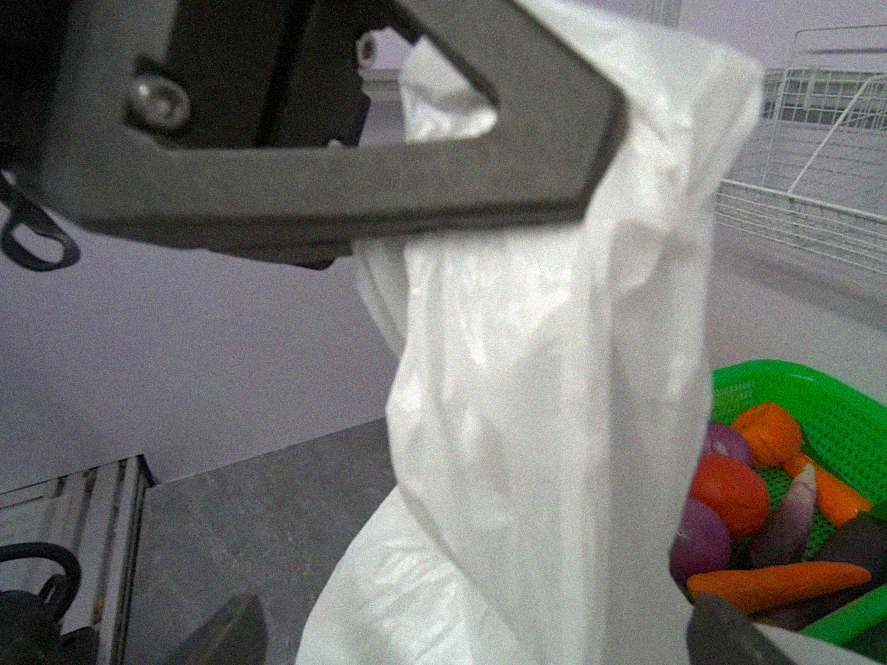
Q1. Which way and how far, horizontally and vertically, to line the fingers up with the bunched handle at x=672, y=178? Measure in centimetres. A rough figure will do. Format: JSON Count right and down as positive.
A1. {"right_cm": 3, "down_cm": -8}

